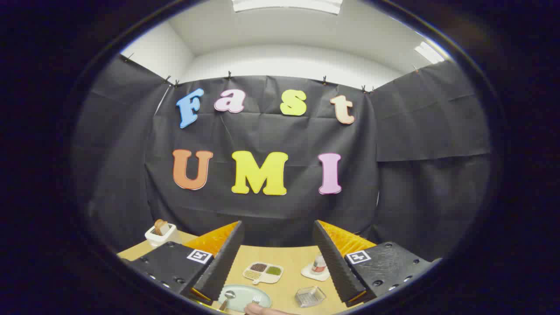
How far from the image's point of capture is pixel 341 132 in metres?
0.958

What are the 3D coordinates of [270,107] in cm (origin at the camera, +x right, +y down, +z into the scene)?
(-9.8, -42.2, 92.9)

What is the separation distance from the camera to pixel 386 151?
0.814 meters

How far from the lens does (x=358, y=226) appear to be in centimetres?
82.4

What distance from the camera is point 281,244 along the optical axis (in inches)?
30.67

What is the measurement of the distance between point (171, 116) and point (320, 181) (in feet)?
4.239

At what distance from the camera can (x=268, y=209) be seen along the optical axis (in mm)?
816

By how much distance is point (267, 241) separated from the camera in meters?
0.774

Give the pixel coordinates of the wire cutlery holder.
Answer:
(309, 296)

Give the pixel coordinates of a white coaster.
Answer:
(315, 276)

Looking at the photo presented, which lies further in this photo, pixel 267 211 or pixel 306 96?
pixel 306 96

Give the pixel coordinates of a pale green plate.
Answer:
(246, 292)

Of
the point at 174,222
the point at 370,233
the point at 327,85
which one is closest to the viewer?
the point at 174,222

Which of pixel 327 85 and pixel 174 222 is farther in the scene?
pixel 327 85

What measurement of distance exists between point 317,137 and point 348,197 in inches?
20.58

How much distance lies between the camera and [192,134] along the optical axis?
0.826m

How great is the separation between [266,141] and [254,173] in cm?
24.8

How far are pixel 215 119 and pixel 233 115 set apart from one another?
0.138 meters

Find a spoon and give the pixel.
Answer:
(228,295)

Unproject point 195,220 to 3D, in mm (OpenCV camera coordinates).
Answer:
(-599, 469, 729)

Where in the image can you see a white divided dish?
[263, 272]

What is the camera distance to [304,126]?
0.941m
